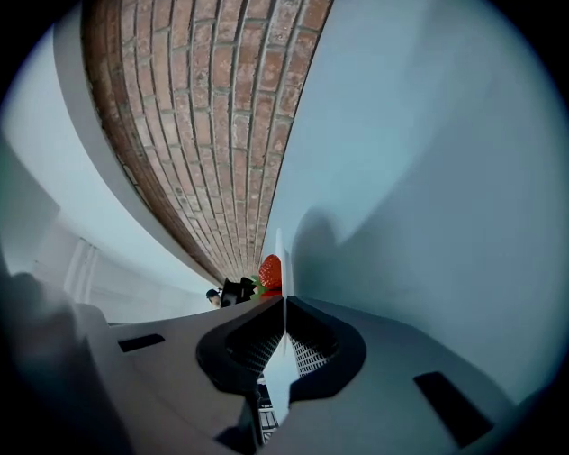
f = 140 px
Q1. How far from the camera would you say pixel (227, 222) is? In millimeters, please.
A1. 744 mm

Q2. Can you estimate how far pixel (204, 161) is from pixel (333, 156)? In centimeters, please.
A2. 46.8 cm

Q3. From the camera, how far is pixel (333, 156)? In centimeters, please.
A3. 14.7 cm

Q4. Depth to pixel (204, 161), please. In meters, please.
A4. 0.420 m

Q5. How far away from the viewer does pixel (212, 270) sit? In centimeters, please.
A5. 168.2 cm

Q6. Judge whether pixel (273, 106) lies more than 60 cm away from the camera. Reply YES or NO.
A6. NO

